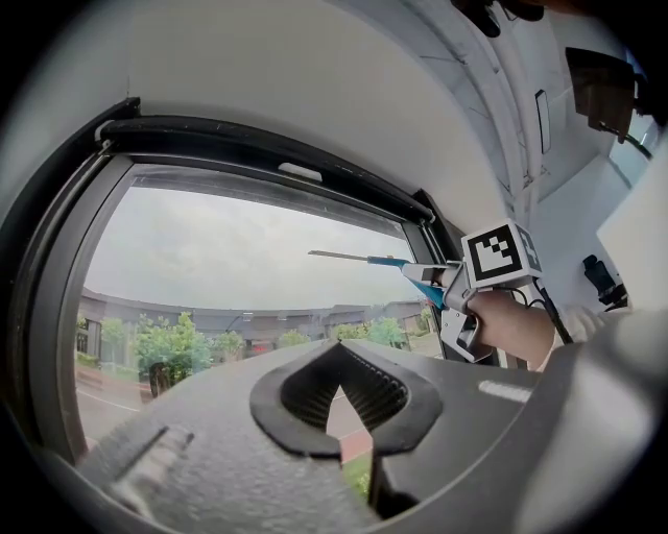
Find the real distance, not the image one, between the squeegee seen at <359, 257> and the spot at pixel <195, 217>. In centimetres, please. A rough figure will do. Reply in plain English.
The squeegee seen at <359, 257> and the spot at pixel <195, 217> are 34 cm apart.
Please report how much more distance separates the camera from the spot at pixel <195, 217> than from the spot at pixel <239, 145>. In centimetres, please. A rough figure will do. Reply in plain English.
The depth offset of the spot at pixel <195, 217> relative to the spot at pixel <239, 145> is 3 cm.
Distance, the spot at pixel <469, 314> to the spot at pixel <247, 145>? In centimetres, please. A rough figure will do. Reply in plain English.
The segment joining the spot at pixel <469, 314> and the spot at pixel <247, 145> has a length of 39 cm.
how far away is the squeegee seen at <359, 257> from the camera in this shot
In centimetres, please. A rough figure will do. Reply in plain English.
The camera is separated from the squeegee seen at <359, 257> by 37 cm.
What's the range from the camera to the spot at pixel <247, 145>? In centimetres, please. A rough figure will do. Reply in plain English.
From the lens, the spot at pixel <247, 145> is about 19 cm away.
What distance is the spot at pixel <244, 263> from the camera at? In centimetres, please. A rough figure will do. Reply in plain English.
The camera is separated from the spot at pixel <244, 263> by 24 cm.
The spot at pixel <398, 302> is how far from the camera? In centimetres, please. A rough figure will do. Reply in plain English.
The range from the camera to the spot at pixel <398, 302> is 38 cm.
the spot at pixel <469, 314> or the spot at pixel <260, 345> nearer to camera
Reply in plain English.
Of the spot at pixel <260, 345> and the spot at pixel <469, 314>, the one nearer the lens is the spot at pixel <469, 314>.
